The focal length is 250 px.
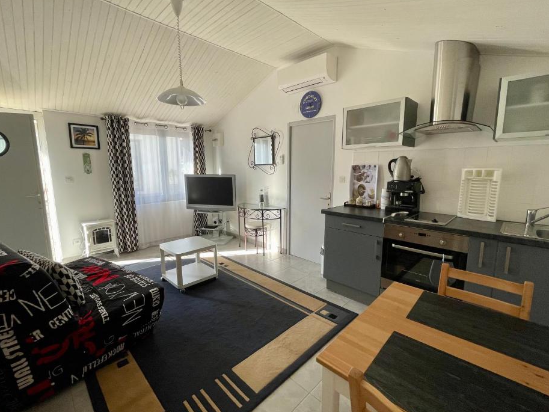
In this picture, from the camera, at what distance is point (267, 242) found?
4.17m

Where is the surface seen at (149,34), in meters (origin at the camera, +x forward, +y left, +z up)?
(2.64, 1.31, 1.80)

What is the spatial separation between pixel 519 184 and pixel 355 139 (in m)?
1.38

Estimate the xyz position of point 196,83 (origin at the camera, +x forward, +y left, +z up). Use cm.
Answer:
(355, 110, 172)

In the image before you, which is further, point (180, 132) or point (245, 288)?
point (180, 132)

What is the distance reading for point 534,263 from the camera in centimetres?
158

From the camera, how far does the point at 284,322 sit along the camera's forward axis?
221cm

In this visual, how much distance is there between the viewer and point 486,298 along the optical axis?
1.18 metres

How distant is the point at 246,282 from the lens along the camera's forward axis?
2930mm

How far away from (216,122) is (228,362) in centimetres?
416

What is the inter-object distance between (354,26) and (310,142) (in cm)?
142

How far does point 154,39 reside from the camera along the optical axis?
8.93 ft

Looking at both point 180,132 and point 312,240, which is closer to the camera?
point 312,240

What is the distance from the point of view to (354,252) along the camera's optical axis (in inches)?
96.1

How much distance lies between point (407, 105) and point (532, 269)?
5.01 ft

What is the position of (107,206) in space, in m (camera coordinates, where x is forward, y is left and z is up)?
(3.96, 2.61, 0.00)

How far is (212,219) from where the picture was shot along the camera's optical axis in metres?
4.91

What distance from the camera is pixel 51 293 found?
142 centimetres

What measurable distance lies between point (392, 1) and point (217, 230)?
392cm

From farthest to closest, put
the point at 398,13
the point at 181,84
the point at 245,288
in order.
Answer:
the point at 245,288 > the point at 181,84 > the point at 398,13

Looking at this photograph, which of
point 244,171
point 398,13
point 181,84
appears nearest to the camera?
point 398,13

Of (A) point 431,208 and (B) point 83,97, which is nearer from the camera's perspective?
(A) point 431,208

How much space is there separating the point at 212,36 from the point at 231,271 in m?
2.76
